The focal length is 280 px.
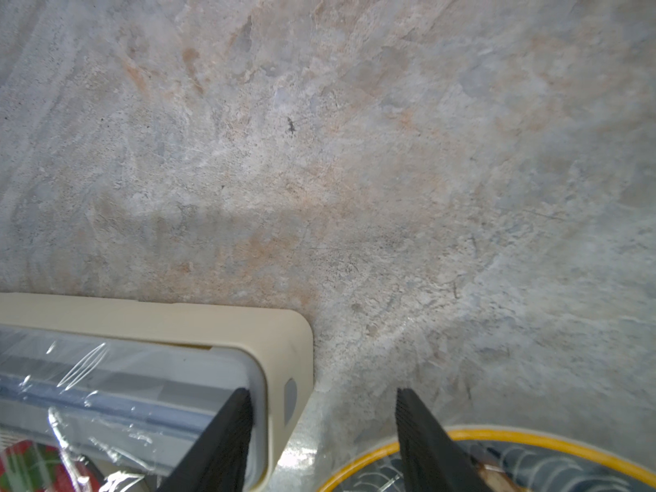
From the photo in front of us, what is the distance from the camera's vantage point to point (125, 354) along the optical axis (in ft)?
0.383

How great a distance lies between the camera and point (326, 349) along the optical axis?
0.157m

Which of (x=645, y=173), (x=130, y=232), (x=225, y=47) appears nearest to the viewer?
(x=645, y=173)

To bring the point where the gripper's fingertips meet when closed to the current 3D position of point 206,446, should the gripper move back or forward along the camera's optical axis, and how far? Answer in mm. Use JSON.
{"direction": "back", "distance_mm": 26}

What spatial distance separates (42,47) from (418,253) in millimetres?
313

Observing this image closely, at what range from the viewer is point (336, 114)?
6.07 inches

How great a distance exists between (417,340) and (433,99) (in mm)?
118

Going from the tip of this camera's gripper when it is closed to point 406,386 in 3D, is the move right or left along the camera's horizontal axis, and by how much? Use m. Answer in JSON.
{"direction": "right", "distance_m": 0.040}

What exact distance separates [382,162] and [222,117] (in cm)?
10.6

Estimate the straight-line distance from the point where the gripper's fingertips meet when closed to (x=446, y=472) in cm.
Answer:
4.3

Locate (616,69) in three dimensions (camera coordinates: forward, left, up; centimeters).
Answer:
(12.3, -13.1, 7.5)

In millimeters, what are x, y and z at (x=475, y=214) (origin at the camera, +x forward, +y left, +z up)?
(137, -74, 15)

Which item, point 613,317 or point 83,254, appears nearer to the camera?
point 613,317

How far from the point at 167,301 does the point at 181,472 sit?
0.148m

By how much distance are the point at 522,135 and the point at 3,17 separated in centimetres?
38.7

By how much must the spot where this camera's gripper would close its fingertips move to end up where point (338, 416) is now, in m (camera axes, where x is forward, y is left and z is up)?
(0.062, -0.004, -0.040)

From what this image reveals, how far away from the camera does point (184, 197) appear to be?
0.605 ft

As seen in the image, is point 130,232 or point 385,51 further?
point 130,232

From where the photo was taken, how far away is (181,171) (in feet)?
0.607

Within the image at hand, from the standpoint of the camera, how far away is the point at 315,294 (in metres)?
0.158

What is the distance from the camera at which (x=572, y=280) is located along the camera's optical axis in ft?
0.417

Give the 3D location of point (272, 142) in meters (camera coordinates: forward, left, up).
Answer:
(0.166, 0.033, 0.058)

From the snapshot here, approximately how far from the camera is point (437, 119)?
0.141 metres

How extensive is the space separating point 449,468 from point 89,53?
0.304m

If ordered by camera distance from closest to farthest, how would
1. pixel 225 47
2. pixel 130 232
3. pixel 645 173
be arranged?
pixel 645 173
pixel 225 47
pixel 130 232

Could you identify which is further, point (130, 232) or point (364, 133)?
point (130, 232)

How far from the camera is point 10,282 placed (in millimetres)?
223
